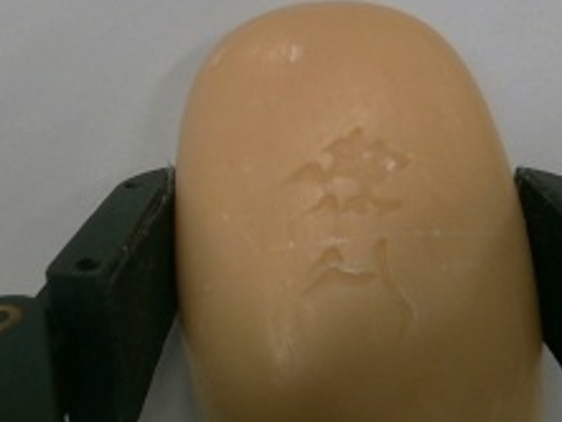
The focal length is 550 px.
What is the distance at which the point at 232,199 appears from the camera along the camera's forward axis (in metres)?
0.08

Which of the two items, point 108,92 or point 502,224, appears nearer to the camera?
point 502,224

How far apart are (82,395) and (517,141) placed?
3.69 inches

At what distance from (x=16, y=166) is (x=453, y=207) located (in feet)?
0.28

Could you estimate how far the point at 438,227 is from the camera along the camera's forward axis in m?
0.08

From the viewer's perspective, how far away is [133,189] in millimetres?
88

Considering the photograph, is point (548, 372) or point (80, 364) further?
point (548, 372)

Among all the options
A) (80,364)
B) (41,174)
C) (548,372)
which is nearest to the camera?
(80,364)

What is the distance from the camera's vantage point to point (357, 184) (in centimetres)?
7.8

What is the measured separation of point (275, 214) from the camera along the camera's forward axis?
7.8 cm

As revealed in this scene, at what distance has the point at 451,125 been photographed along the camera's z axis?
0.273 ft

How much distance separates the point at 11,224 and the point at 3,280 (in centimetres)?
1.1

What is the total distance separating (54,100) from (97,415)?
7.1 centimetres

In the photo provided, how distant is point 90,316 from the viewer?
67 mm

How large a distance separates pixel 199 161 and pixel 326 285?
0.03 metres

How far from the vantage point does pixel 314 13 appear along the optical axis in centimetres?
9.1

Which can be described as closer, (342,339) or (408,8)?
(342,339)

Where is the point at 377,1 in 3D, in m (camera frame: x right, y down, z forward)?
(0.022, -0.047, 0.121)

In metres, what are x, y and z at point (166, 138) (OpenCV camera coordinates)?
(-0.024, -0.015, 0.114)

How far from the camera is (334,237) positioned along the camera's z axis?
77 millimetres

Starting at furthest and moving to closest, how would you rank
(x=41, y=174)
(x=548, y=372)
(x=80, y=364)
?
(x=41, y=174) → (x=548, y=372) → (x=80, y=364)

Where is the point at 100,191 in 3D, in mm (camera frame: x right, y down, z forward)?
(-36, -4, 111)

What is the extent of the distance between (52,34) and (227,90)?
0.06m
